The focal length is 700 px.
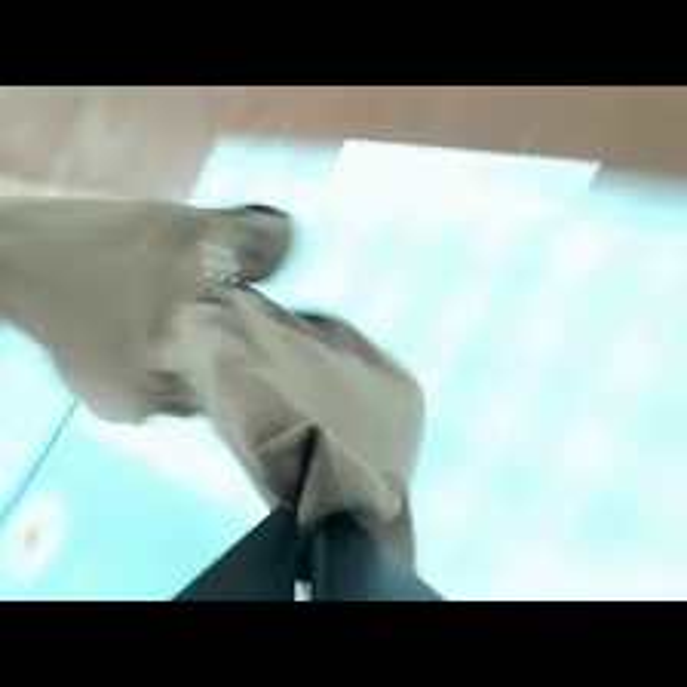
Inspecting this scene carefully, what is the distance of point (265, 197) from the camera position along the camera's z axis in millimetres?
795

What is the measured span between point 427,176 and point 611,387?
0.280m

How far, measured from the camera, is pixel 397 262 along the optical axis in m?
0.668

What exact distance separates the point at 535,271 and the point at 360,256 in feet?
0.577

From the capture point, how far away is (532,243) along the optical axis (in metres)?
0.596

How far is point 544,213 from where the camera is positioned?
1.963 feet

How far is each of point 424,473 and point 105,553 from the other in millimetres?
360

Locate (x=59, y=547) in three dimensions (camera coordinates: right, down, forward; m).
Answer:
(-0.263, 0.183, 0.777)

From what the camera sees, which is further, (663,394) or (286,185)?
(286,185)

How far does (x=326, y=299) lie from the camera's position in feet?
2.294

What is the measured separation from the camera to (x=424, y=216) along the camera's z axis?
66.8 cm

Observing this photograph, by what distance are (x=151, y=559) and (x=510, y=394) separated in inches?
15.17

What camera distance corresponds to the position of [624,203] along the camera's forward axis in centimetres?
56.0

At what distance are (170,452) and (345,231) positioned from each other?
0.293 metres

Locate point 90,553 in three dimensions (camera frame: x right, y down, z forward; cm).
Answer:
(-22.2, 18.4, 75.0)

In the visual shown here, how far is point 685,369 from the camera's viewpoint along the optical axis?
50.1cm

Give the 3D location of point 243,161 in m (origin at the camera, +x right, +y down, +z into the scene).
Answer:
(-0.065, -0.264, 0.839)

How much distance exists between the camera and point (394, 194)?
69.6cm

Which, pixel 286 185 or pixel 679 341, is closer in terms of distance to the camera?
pixel 679 341

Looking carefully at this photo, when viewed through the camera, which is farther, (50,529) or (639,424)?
(50,529)

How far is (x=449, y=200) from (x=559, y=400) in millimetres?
225
